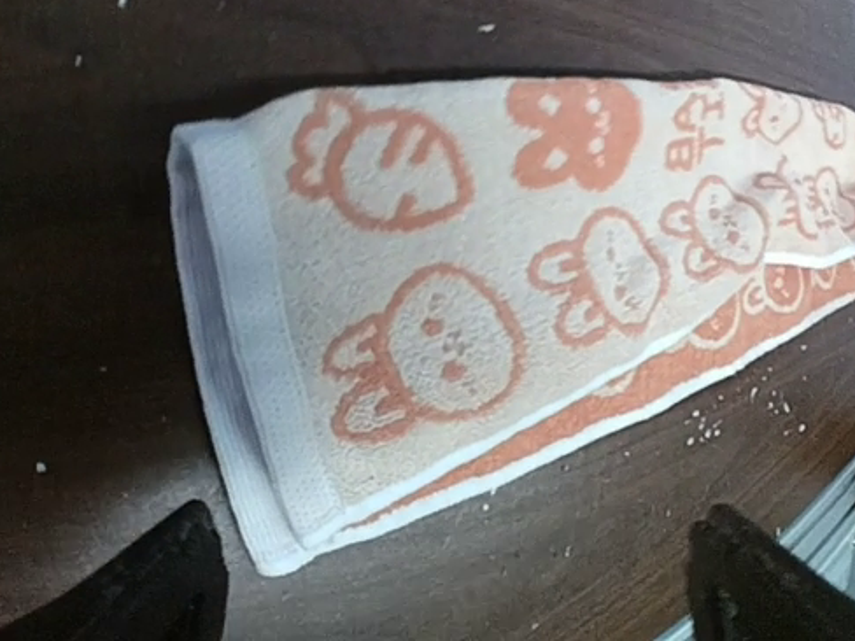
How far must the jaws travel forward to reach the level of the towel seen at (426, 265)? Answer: 8.9 centimeters
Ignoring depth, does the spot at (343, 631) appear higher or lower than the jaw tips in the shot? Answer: lower
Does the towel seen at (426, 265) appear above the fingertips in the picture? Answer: yes
